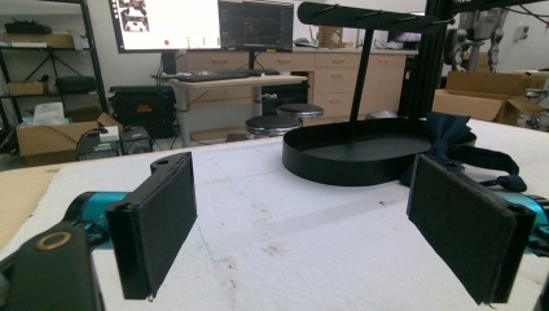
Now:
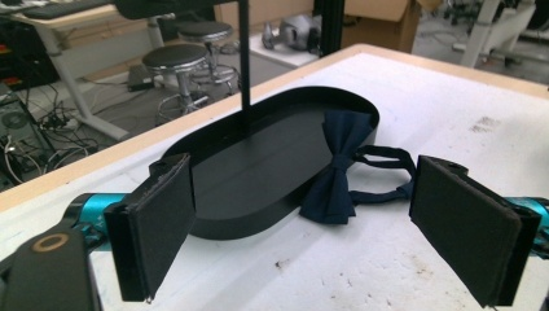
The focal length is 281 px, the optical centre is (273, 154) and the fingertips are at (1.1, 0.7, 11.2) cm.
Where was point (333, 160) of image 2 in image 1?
[433, 145]
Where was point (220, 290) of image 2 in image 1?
[332, 207]
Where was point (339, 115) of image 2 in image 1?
[440, 117]
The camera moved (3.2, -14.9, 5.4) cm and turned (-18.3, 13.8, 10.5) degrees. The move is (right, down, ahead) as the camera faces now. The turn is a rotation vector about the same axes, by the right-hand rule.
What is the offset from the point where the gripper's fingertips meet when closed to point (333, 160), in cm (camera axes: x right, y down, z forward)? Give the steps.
In image 1: (433, 145)
Lens distortion: small
Without the rotation = (433, 145) rotated by (18.3, -13.8, -10.5) degrees = (349, 34)
Shift in y = 34 − 160 = -126 px
Pixels from centre = 34 − 154 = -120 px
Depth = (focal length × move down − pixels from centre × move ahead) / shift = (281 × (-14.9) − (-120) × 5.4) / (-126) = (-4186.9 − (-648)) / (-126) = -3538.9 / (-126) = 28.1 cm
Right of the camera = (x − centre x) × depth / focal length = (333 − 273) × 28.1 / 281 = 6.0 cm
Down from the camera = (y − centre y) × depth / focal length = (160 − 154) × 28.1 / 281 = 0.6 cm
Offset = (right, down, depth) − fingertips = (6.0, 0.6, 28.1) − (1.1, 0.7, 11.2) = (4.9, -0.1, 16.9) cm
Would the fingertips close on that exact spot? no
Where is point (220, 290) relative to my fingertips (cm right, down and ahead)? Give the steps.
In image 1: (332, 207)
Lens distortion: small
Without the rotation = (332, 207) rotated by (18.3, -13.8, -10.5) degrees = (263, 111)
Shift in y = 111 − 290 = -179 px
Pixels from centre = 111 − 154 = -43 px
Depth = (focal length × move down − pixels from centre × move ahead) / shift = (281 × (-14.9) − (-43) × 5.4) / (-179) = (-4186.9 − (-232.2)) / (-179) = -3954.7 / (-179) = 22.1 cm
Right of the camera = (x − centre x) × depth / focal length = (220 − 273) × 22.1 / 281 = -4.2 cm
Down from the camera = (y − centre y) × depth / focal length = (290 − 154) × 22.1 / 281 = 10.7 cm
Offset = (right, down, depth) − fingertips = (-4.2, 10.7, 22.1) − (1.1, 0.7, 11.2) = (-5.3, 10.0, 10.9) cm
Would the fingertips close on that exact spot? no
